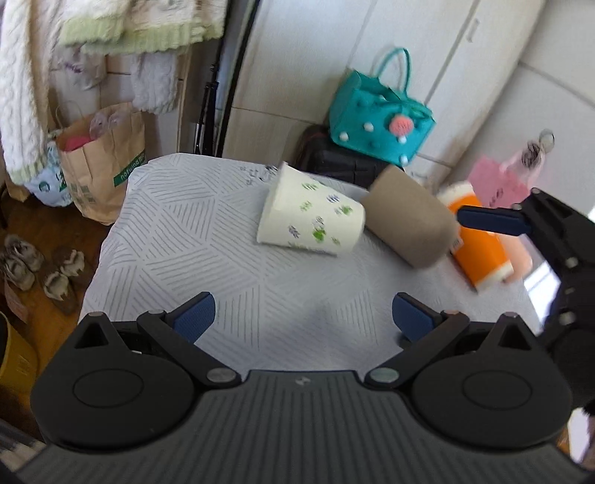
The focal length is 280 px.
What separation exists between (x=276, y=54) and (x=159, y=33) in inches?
16.74

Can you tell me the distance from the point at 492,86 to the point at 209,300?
1.282 m

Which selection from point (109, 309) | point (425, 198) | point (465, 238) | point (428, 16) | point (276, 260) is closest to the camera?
point (109, 309)

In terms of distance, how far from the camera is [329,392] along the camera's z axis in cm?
5.5

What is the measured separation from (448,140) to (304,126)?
639 millimetres

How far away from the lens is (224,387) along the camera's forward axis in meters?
0.057

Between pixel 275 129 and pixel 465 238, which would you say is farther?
pixel 275 129

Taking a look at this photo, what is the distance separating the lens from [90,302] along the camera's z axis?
0.150 m

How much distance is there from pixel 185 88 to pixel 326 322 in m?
0.981

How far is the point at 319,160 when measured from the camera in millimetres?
791

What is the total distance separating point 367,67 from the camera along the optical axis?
0.776 m

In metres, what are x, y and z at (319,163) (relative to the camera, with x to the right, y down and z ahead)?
(0.054, -0.200, 0.797)

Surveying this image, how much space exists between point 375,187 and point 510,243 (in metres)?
0.260

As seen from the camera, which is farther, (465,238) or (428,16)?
(428,16)

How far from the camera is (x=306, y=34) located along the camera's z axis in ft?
2.223

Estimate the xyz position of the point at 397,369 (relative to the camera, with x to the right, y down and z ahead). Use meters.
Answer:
(0.025, 0.035, 0.062)

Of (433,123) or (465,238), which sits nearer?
(465,238)

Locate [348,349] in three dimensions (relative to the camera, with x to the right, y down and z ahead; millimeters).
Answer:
(37, 92, 201)

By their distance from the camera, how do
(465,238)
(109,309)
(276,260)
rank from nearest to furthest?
1. (109,309)
2. (276,260)
3. (465,238)

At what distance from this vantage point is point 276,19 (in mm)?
628

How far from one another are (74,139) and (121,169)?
0.198m

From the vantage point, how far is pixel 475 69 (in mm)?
781

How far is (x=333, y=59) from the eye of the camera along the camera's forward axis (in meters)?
0.748
